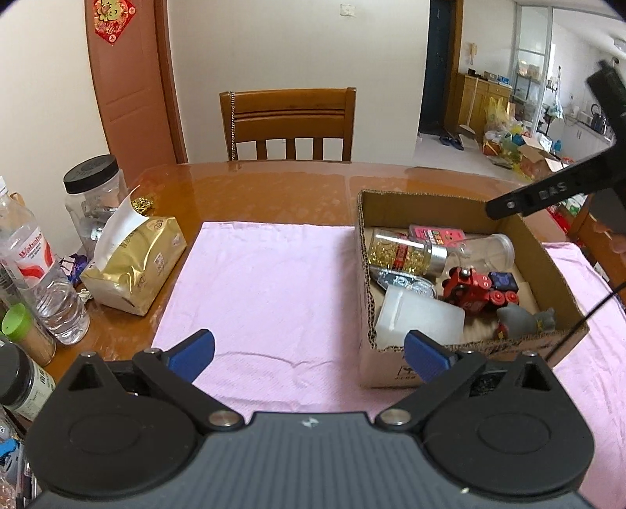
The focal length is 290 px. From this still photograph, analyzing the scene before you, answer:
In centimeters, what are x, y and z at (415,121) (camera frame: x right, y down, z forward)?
(78.5, -104.5, 187.0)

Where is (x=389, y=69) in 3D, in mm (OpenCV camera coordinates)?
(548, -1314, 1612)

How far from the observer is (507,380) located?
0.220ft

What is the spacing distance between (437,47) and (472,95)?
807mm

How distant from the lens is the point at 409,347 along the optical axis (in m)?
0.130

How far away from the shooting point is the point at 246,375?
268 mm

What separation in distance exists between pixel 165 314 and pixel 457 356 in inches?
12.67

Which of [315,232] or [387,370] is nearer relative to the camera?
[387,370]

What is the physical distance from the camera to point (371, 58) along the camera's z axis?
1569mm

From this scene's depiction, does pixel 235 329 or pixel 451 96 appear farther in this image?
pixel 451 96

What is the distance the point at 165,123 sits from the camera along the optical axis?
175.8 cm

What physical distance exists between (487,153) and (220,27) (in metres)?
3.089

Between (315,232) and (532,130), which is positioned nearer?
(315,232)

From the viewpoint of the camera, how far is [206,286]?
353mm

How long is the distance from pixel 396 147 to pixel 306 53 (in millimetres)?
962

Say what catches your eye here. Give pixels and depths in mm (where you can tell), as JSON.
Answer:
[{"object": "gold-pill bottle", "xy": [407, 253], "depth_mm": 325}, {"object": "water bottle", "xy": [39, 274]}, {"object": "clear jar", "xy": [485, 251]}, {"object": "flat pink-faced case", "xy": [436, 234], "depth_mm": 394}, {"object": "cardboard box", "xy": [531, 261], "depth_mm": 318}, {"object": "pink cloth", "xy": [270, 290], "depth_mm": 349}]

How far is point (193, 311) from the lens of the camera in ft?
1.061

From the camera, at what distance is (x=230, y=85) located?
1.729 m
